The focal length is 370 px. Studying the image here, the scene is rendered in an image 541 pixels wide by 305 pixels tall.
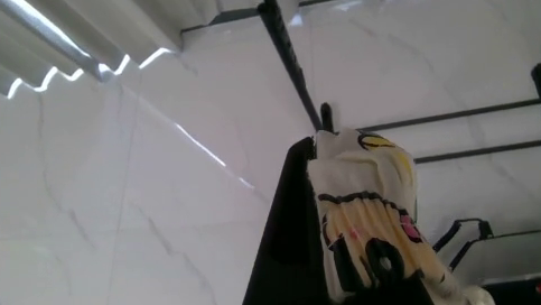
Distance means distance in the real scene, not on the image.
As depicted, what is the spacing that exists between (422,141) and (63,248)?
4.717ft

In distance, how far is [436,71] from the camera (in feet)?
4.206

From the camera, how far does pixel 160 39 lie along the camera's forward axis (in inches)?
62.97

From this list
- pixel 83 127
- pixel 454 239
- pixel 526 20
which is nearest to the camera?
pixel 454 239

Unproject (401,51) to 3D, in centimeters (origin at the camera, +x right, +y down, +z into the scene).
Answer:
(49.7, -38.3, 135.1)

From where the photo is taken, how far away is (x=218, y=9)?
5.339 feet

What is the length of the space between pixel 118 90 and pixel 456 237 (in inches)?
59.77

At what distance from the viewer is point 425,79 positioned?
1.285 m

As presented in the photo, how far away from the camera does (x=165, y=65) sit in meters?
1.677

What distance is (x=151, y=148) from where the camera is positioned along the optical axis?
1.531 meters

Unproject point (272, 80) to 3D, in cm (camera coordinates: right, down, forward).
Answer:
(1.3, -29.2, 147.7)

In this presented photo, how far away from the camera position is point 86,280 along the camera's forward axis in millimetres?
1388

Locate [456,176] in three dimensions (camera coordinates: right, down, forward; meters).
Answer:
(0.597, 0.077, 1.130)

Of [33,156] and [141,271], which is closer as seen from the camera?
[141,271]

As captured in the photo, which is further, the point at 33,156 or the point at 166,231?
the point at 33,156

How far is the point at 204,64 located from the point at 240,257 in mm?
852

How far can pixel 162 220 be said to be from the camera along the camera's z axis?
1391mm

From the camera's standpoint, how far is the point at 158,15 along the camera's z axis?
1.522 metres

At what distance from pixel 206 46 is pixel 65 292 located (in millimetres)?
1151

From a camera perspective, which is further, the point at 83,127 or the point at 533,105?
the point at 83,127

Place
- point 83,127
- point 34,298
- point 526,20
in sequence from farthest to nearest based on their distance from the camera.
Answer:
point 83,127
point 34,298
point 526,20

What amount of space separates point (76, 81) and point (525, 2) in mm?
1955

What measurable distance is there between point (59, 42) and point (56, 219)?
75.9 centimetres
